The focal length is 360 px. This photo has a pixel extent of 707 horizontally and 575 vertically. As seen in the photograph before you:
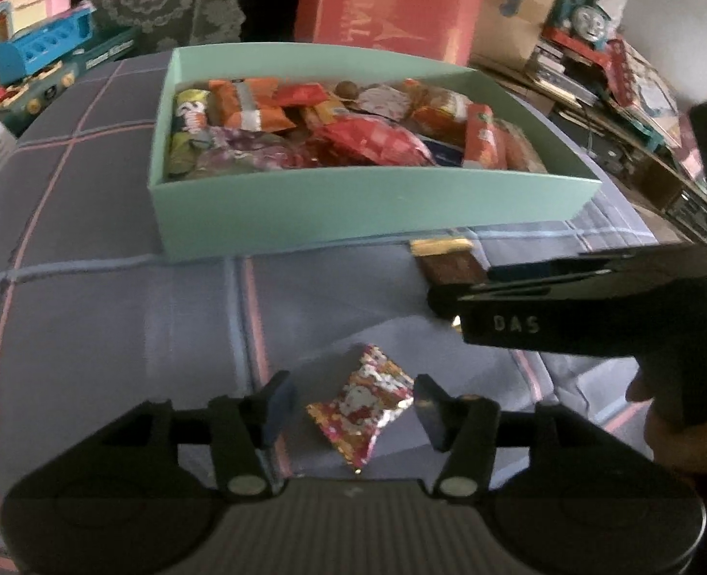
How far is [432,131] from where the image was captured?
0.318m

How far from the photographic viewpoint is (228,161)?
195mm

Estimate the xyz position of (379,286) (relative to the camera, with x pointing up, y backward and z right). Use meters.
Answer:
(0.001, -0.218, 0.016)

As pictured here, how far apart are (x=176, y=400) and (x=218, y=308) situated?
0.056 metres

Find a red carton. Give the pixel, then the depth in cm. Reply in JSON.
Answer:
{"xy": [387, 17], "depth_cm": 53.1}

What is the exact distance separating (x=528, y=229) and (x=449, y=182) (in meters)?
0.123

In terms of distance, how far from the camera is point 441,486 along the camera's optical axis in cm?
6.0

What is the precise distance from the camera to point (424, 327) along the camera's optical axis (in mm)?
207

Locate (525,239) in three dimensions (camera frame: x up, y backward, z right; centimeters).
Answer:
(4.2, -28.5, 14.9)

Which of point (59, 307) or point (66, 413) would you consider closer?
point (66, 413)

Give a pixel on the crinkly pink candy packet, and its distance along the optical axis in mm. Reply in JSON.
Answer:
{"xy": [362, 409], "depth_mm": 154}

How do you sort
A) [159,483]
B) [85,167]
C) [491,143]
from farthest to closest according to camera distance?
[491,143]
[85,167]
[159,483]

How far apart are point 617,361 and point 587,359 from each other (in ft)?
0.128

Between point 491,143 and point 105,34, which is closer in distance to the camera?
point 491,143

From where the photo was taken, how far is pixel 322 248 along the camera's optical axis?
22.6 centimetres

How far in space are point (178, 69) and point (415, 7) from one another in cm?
48.7

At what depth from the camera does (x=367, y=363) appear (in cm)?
17.3

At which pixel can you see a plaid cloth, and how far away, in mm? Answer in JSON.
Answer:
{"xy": [105, 312], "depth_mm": 165}

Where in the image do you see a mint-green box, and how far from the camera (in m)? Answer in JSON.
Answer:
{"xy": [372, 210], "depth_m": 0.220}

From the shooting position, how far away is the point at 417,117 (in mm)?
310

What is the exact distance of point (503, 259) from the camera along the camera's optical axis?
262 mm
